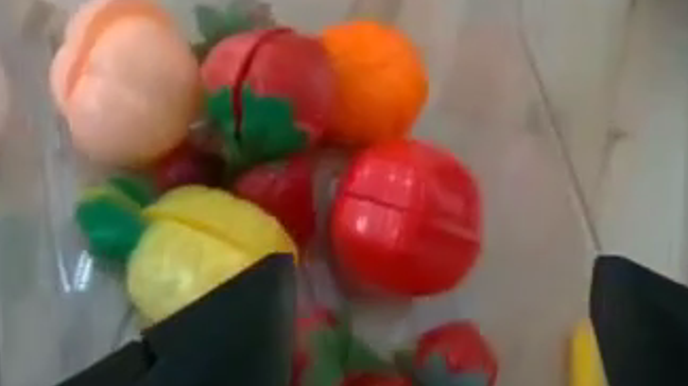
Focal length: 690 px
After swapping the positions of the red tomato at x=404, y=217 and the yellow fruit at x=198, y=247 in an editor, which side of the red tomato at x=404, y=217 is the yellow fruit at x=198, y=247 on, left or right? Right
If you cut the photo vertically between the yellow fruit at x=198, y=247 and the red tomato at x=404, y=217, would the red tomato at x=404, y=217 be on the left-hand piece? No
